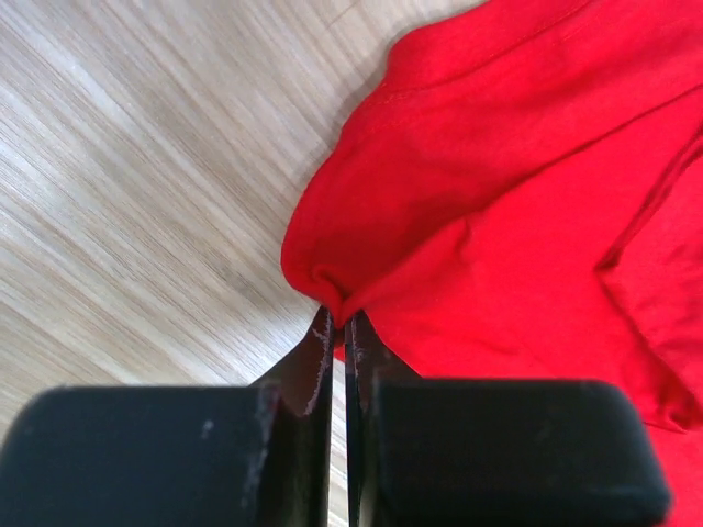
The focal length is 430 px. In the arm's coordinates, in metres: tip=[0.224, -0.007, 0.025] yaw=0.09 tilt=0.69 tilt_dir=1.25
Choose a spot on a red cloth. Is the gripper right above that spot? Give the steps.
Red cloth: pixel (503, 203)
Spot straight below the gripper: (336, 311)
Gap right in the picture ~ 0.065 m
Gap up in the picture ~ 0.037 m
Picture right, in the arm's axes = (cos(yaw), sin(yaw)) = (cos(0.09), sin(0.09)) = (0.996, 0.090)
Picture up, in the arm's axes = (-sin(yaw), cos(yaw)) = (-0.090, 0.996)
Move = gap right * picture right + gap up * picture up = 0.065 * (0.996, 0.090) + 0.037 * (-0.090, 0.996) = (0.061, 0.043) m
New position = tip + move = (0.224, -0.007) + (0.061, 0.043) = (0.285, 0.036) m
Length of the move = sqrt(0.061**2 + 0.043**2) = 0.075 m
Lined up (within 0.02 m)? 0.075 >= 0.02, so no
